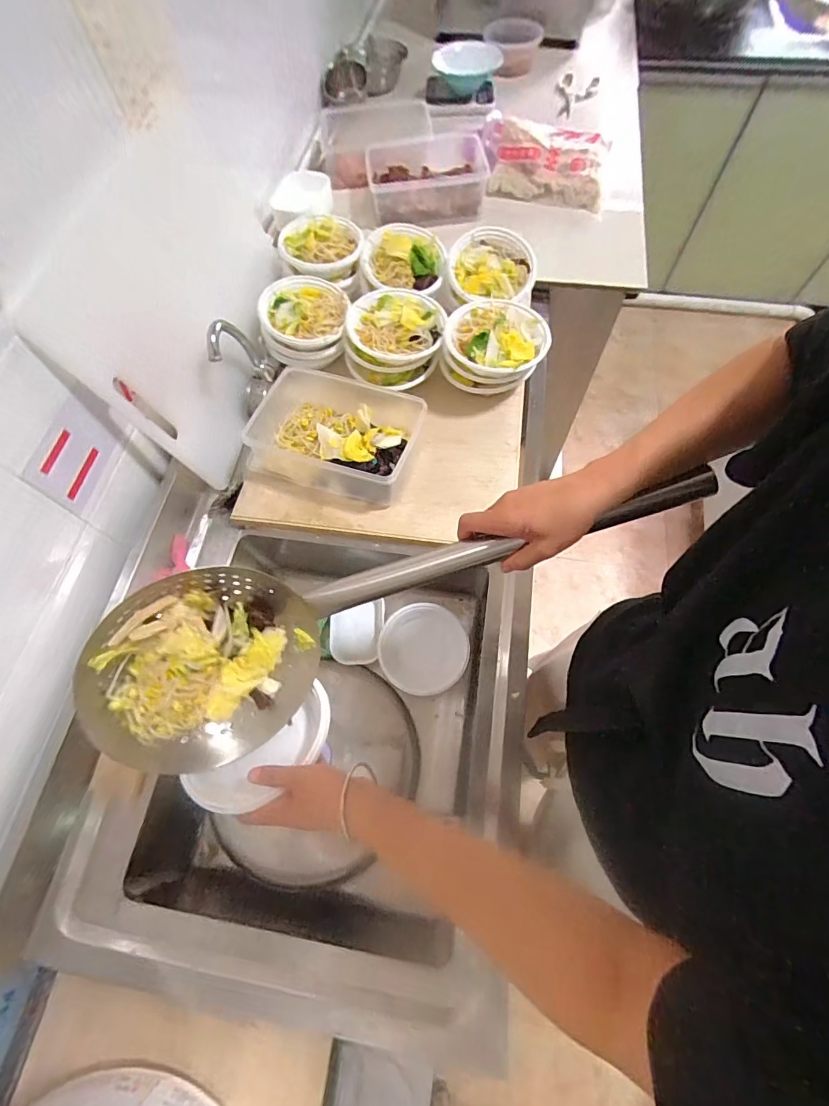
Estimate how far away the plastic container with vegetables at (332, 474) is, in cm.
74.6
